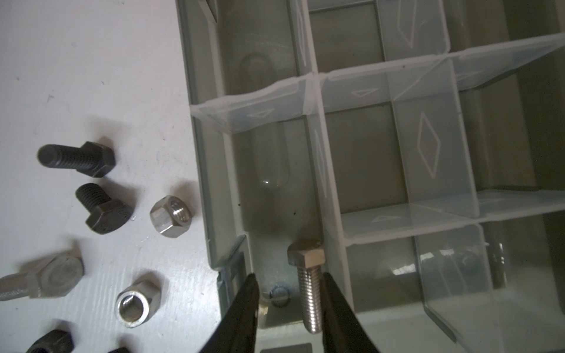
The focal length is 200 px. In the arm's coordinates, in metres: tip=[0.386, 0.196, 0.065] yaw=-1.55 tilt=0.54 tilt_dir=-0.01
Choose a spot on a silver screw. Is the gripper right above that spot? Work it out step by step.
Silver screw: at (309, 284)
Where the gripper would land: (286, 255)
Offset right in the image ≈ 0.014 m
Offset up in the image ≈ -0.013 m
Image right, in the arm's axes = (cos(yaw), sin(yaw)) = (cos(-1.55), sin(-1.55)) = (0.021, -1.000)
Image up, in the arm's axes = (-sin(yaw), cos(yaw)) = (1.000, 0.021)
Move = offset right × image right + offset up × image up = 0.014 × (0.021, -1.000) + (-0.013) × (1.000, 0.021) = (-0.013, -0.014) m
Target = tip + move = (0.386, 0.196) + (-0.013, -0.014) = (0.373, 0.182) m
Length of the move = √((-0.013)² + (-0.014)²) = 0.019 m
Lined up (within 0.02 m)? 0.019 < 0.02, so yes
